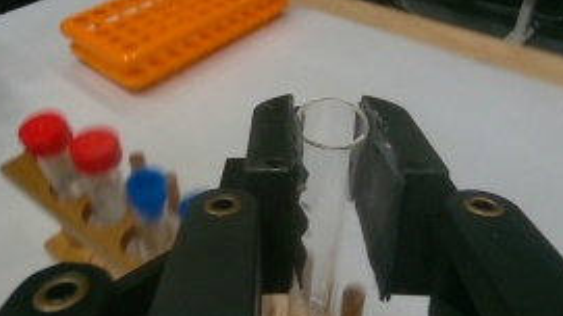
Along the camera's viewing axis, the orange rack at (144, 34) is 17.5 inches out.
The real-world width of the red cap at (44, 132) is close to 0.8 inches.
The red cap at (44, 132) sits 7.7 inches from the camera.
